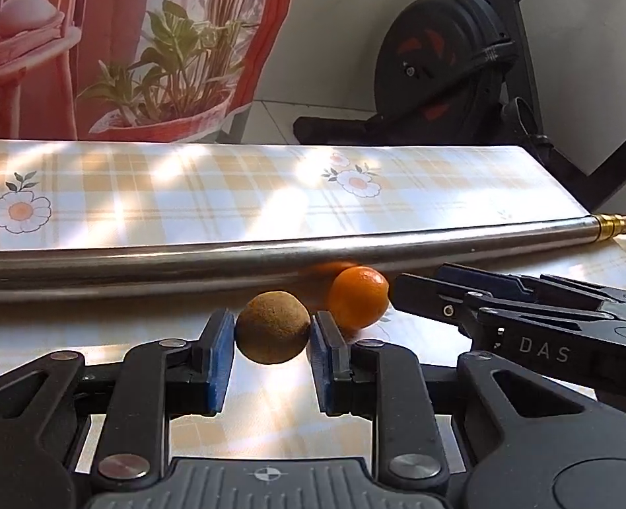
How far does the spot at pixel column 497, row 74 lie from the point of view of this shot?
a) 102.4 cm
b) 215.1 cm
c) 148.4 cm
a) 102.4 cm

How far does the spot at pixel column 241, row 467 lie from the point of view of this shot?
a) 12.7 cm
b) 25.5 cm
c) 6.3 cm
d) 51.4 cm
c) 6.3 cm

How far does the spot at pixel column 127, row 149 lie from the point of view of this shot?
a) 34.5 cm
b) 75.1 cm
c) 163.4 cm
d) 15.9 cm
a) 34.5 cm

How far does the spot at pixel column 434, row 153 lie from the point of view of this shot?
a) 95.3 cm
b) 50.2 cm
b) 50.2 cm

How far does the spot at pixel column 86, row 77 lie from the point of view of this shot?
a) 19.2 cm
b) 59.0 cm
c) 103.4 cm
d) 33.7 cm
b) 59.0 cm

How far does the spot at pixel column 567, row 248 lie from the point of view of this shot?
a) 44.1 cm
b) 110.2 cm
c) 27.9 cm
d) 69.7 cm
a) 44.1 cm

